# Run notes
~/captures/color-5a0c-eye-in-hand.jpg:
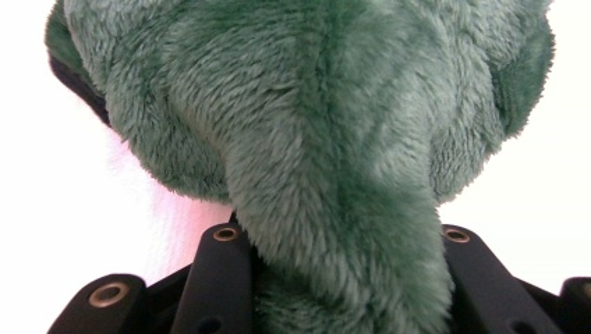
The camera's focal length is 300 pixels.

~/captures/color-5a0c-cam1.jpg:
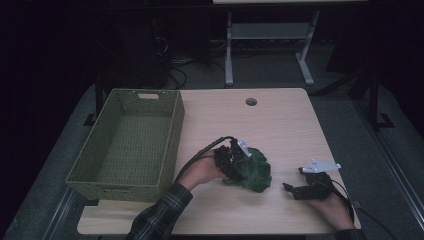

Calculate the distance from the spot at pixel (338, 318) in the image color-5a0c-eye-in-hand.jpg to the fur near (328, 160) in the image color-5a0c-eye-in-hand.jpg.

~1.3 inches

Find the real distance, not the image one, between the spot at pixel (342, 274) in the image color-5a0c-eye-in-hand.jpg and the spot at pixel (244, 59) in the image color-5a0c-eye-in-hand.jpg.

~2.1 inches

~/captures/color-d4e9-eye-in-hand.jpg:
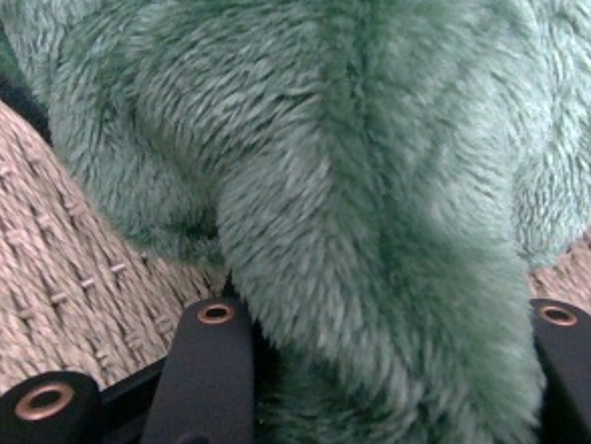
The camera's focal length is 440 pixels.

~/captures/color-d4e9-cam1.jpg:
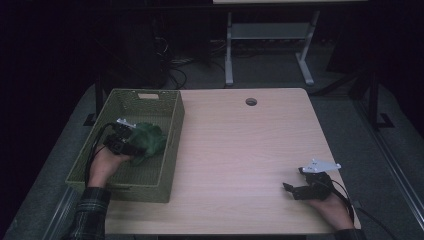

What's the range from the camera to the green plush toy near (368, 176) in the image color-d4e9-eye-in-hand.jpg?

~2.7 inches

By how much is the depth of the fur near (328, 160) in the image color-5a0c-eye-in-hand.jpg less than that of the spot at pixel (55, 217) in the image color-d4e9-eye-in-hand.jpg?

3.7 inches

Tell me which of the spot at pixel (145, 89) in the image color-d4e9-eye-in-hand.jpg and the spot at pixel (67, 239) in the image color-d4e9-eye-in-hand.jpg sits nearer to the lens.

The spot at pixel (145, 89) in the image color-d4e9-eye-in-hand.jpg

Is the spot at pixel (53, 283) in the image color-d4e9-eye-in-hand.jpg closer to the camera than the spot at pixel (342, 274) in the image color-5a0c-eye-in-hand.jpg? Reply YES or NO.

NO

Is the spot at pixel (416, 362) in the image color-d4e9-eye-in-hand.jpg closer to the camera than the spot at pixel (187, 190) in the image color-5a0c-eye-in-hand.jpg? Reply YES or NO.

YES

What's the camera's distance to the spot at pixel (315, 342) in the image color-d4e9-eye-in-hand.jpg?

~2.7 inches

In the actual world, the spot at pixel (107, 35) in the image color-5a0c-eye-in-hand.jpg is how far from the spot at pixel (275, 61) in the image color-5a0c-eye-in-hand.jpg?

~1.7 inches

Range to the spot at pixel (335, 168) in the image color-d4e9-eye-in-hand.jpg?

~2.8 inches

